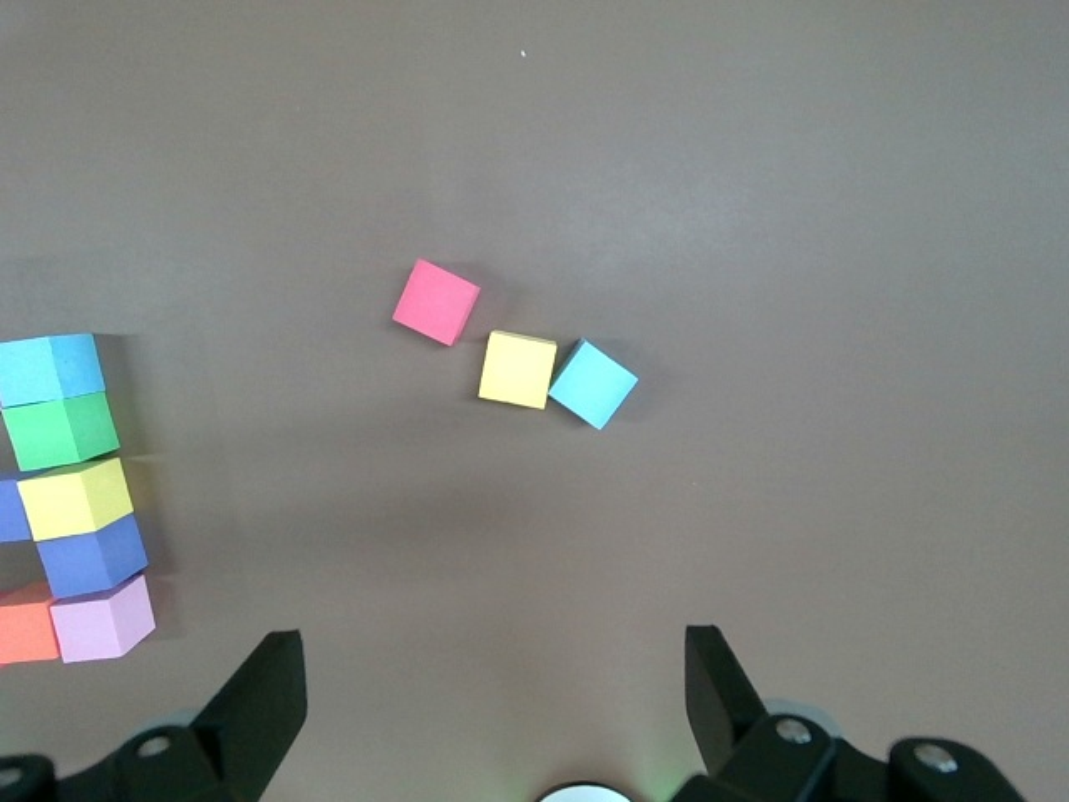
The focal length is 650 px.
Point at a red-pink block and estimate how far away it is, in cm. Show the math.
Position in the image: (436, 301)
Edge pixels: (405, 288), (466, 316)
Span in pixels = sqrt((466 - 405)^2 + (316 - 288)^2) = 67 px
Real span: about 6.0 cm
Depth = focal length * real span / span in pixels = 650 * 6.0 / 67 = 58.2 cm
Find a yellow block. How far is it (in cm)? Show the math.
Position in the image: (75, 500)
Edge pixels: (67, 466), (84, 533)
Span in pixels = sqrt((84 - 67)^2 + (533 - 466)^2) = 69 px
Real span: about 6.6 cm
Depth = focal length * real span / span in pixels = 650 * 6.6 / 69 = 62.2 cm
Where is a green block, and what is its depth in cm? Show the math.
Position in the image: (72, 430)
Edge pixels: (55, 401), (66, 464)
Span in pixels = sqrt((66 - 55)^2 + (464 - 401)^2) = 64 px
Real span: about 6.0 cm
Depth = focal length * real span / span in pixels = 650 * 6.0 / 64 = 60.9 cm
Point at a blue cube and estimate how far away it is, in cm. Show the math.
Position in the image: (592, 385)
Edge pixels: (563, 364), (619, 405)
Span in pixels = sqrt((619 - 563)^2 + (405 - 364)^2) = 69 px
Real span: about 6.5 cm
Depth = focal length * real span / span in pixels = 650 * 6.5 / 69 = 61.2 cm
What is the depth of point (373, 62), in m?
0.603
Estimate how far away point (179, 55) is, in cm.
60.5
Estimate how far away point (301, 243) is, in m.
0.631
